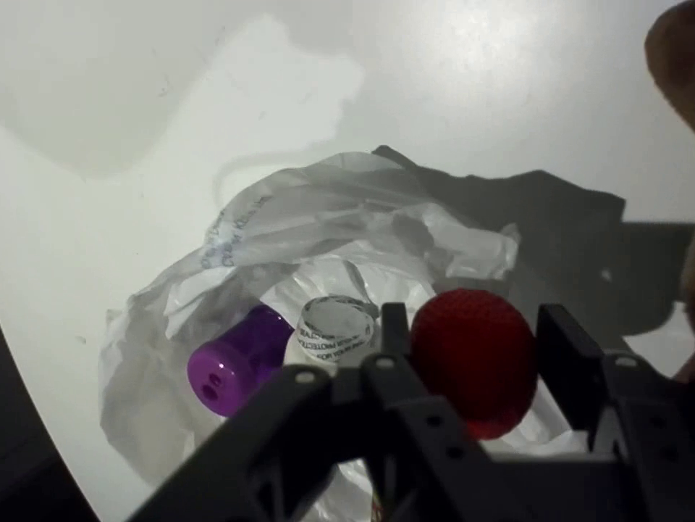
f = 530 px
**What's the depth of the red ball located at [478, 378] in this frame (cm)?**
14.8

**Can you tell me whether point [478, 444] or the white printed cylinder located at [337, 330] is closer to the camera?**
point [478, 444]

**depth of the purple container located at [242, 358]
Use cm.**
29.4

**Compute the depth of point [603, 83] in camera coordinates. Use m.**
0.195

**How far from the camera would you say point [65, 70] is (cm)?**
36.5

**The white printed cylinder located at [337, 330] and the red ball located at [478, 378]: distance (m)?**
0.127

